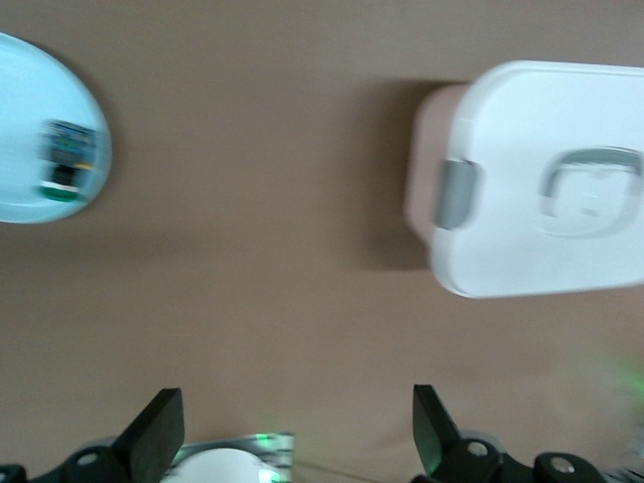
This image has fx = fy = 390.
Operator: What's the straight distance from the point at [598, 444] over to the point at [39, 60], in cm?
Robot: 119.9 cm.
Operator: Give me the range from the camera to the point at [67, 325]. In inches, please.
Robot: 19.3 in.
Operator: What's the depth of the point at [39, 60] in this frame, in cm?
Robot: 37.4 cm.
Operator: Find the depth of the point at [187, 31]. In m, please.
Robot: 0.396 m.
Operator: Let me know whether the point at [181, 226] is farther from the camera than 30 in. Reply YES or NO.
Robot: NO.
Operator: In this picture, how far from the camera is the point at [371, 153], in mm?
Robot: 489 mm.
